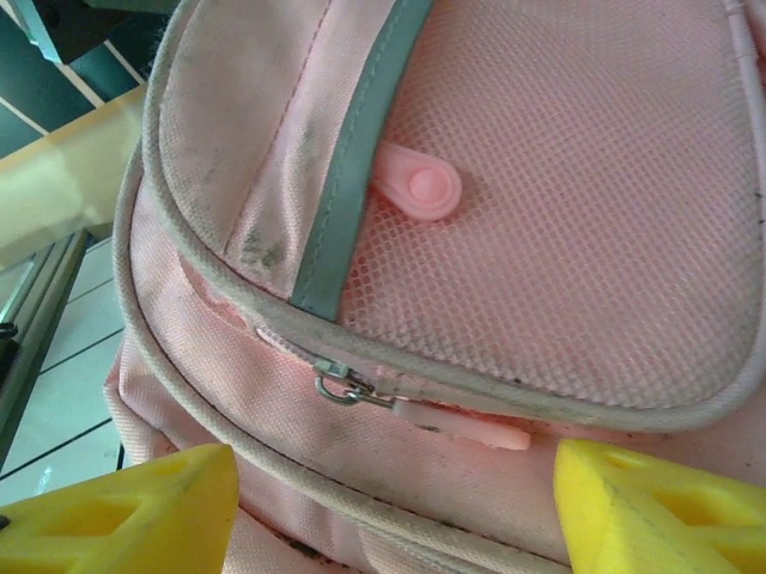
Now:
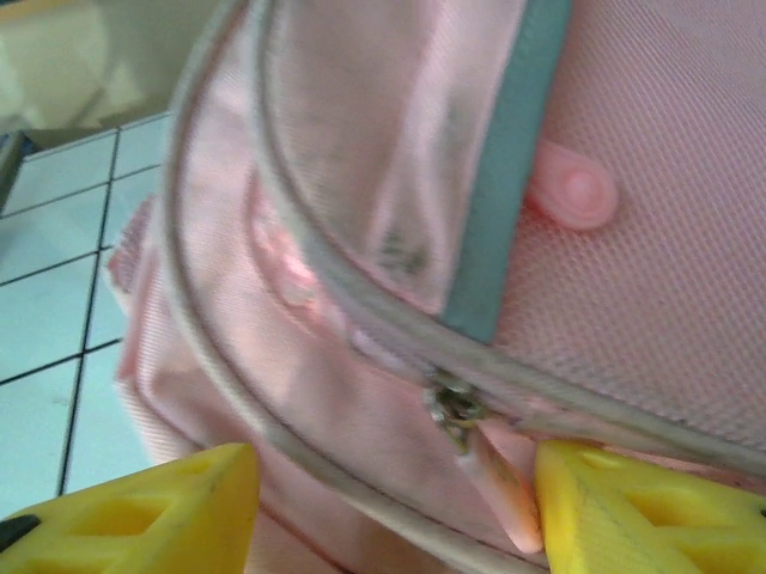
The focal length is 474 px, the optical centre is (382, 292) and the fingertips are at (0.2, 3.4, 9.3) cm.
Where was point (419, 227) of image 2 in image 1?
[279, 229]
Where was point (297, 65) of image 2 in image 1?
[179, 110]
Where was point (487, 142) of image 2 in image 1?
[337, 154]
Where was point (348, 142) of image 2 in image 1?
[222, 166]
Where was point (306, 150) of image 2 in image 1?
[185, 176]
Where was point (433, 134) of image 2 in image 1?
[295, 153]
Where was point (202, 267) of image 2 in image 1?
[147, 279]
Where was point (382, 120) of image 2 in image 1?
[254, 146]
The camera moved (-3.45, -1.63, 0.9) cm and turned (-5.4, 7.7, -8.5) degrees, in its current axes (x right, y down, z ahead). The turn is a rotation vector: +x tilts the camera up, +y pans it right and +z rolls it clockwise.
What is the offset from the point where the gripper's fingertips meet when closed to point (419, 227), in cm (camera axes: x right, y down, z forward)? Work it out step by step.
In image 1: (279, 229)
Lens distortion: small
With the camera's turn undone = (279, 229) rotated by (5.4, -7.7, 8.5) degrees = (222, 159)
Parallax in x = 222 − 419 = -197 px
Pixels from centre = 222 − 382 = -160 px
Depth = (focal length × move right − pixels from centre × move ahead) ÷ parallax = (474 × (-3.45) − (-160) × 0.9) ÷ (-197) = (-1635.3 − (-144)) ÷ (-197) = -1491.3 ÷ (-197) = 7.6 cm
Right of the camera = (x − centre x) × depth ÷ focal length = (419 − 382) × 7.6 ÷ 474 = 0.6 cm
Down from the camera = (y − centre y) × depth ÷ focal length = (227 − 292) × 7.6 ÷ 474 = -1.0 cm
From the fingertips = (right, down, depth) − fingertips = (0.6, -1.0, 7.6) − (0.2, 3.4, 9.3) = (0.4, -4.4, -1.7) cm
Between the fingers? no
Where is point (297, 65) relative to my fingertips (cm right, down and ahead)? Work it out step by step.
In image 1: (179, 110)
Lens distortion: small
With the camera's turn undone = (179, 110) rotated by (5.4, -7.7, 8.5) degrees = (124, 5)
Parallax in x = 124 − 297 = -173 px
Pixels from centre = 124 − 382 = -258 px
Depth = (focal length × move right − pixels from centre × move ahead) ÷ parallax = (474 × (-3.45) − (-258) × 0.9) ÷ (-173) = (-1635.3 − (-232.2)) ÷ (-173) = -1403.1 ÷ (-173) = 8.1 cm
Right of the camera = (x − centre x) × depth ÷ focal length = (297 − 382) × 8.1 ÷ 474 = -1.5 cm
Down from the camera = (y − centre y) × depth ÷ focal length = (65 − 292) × 8.1 ÷ 474 = -3.9 cm
From the fingertips = (right, down, depth) − fingertips = (-1.5, -3.9, 8.1) − (0.2, 3.4, 9.3) = (-1.7, -7.3, -1.2) cm
Between the fingers? no
